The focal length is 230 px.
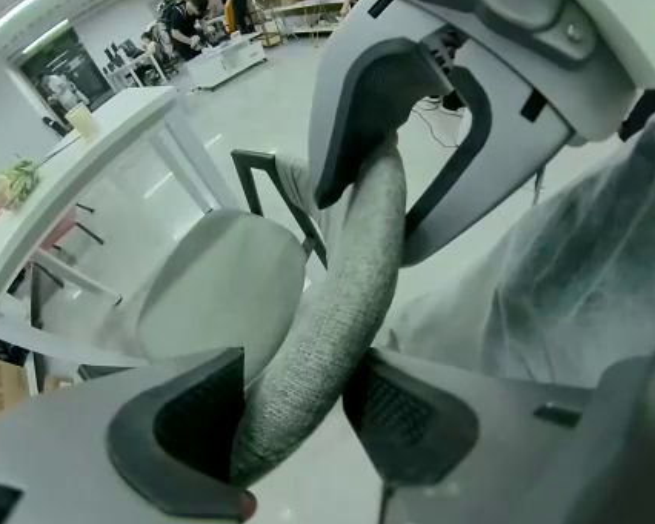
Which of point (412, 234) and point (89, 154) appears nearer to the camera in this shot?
point (412, 234)

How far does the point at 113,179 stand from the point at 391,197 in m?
2.711

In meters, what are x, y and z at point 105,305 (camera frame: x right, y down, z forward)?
(-1.262, 0.299, 0.983)

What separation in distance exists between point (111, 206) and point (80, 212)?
56.0cm

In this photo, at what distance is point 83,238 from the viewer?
4.180 feet

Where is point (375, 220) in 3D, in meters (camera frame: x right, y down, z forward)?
(0.021, -0.018, 0.100)

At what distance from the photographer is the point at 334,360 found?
90 millimetres

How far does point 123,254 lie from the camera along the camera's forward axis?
1.143 m

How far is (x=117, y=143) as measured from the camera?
0.326m

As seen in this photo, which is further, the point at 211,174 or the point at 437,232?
the point at 211,174

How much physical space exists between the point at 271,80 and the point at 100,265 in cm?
244.4

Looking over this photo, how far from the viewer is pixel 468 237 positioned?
0.996 meters

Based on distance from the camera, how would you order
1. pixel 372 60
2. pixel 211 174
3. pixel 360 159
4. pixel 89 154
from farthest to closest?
1. pixel 211 174
2. pixel 89 154
3. pixel 360 159
4. pixel 372 60

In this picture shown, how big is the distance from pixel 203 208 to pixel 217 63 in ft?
7.698

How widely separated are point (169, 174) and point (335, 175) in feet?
6.309

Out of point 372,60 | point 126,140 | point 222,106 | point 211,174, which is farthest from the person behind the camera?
point 222,106

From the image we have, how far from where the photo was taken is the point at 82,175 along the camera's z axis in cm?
29.7

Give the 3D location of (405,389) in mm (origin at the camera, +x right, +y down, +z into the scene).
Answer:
(27, 44, 76)

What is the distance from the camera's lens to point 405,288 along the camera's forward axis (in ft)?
3.074

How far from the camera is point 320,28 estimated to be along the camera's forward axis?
8.273 feet

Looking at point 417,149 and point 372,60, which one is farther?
point 417,149

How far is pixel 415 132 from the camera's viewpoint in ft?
4.265

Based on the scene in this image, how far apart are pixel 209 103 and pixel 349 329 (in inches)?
113.36
